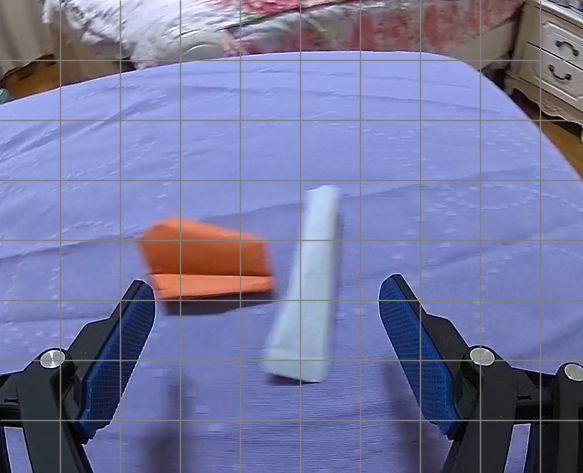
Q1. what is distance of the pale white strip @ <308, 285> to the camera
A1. roughly 14.7 centimetres

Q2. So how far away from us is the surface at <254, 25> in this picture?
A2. roughly 45.8 centimetres

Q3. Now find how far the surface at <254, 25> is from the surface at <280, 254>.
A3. roughly 43.0 centimetres

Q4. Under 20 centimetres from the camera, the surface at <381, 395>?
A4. yes

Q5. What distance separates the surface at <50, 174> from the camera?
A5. roughly 21.4 centimetres

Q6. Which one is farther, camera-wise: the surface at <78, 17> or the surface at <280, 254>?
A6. the surface at <78, 17>

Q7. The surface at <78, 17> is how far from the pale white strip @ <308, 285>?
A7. roughly 91.4 centimetres

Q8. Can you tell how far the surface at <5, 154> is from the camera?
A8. roughly 23.1 centimetres

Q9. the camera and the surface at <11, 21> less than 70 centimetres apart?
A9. no

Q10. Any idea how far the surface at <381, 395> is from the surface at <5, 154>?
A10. roughly 32.7 centimetres

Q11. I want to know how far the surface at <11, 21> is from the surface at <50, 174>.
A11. roughly 260.0 centimetres

